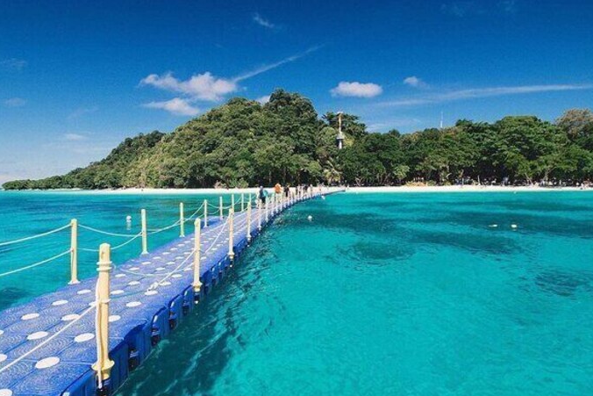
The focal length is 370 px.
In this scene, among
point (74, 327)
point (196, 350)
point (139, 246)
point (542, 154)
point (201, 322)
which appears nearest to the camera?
point (74, 327)

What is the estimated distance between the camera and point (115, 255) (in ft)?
57.6

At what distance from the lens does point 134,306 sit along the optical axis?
6.61 meters

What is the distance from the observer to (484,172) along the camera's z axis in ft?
258

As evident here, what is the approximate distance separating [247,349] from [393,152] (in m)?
68.4

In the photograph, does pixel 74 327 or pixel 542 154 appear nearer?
pixel 74 327

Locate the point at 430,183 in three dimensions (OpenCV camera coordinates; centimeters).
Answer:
(2702, -282, 7796)

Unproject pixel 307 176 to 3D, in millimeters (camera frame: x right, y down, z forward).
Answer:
(1897, -4100, 70197)

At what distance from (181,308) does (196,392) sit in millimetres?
2234

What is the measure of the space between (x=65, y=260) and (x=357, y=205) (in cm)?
3127

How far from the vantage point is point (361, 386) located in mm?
5969

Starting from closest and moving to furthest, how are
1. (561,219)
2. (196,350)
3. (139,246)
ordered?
(196,350) → (139,246) → (561,219)

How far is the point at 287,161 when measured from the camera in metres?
63.4

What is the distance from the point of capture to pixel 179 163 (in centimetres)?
7837

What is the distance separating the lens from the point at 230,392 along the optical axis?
225 inches

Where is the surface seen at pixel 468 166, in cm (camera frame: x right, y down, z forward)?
(3369, -617, 7597)

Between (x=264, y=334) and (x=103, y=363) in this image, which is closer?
(x=103, y=363)

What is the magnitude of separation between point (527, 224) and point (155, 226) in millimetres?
26242

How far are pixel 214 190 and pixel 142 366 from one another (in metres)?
67.7

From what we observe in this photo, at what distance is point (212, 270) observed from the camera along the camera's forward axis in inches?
397

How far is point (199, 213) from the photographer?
116ft

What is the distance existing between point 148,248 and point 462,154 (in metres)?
68.5

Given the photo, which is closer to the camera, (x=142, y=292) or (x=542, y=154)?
(x=142, y=292)
